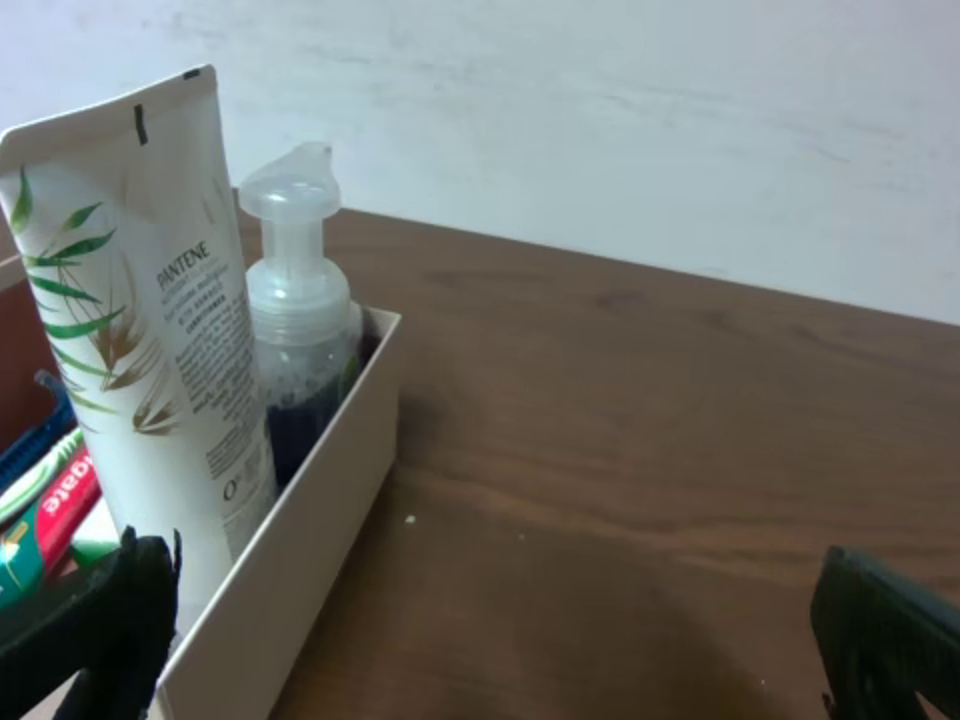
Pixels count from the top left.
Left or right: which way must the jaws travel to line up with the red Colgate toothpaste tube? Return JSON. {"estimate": "left"}
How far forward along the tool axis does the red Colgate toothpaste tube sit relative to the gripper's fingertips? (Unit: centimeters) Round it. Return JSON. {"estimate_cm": 12}
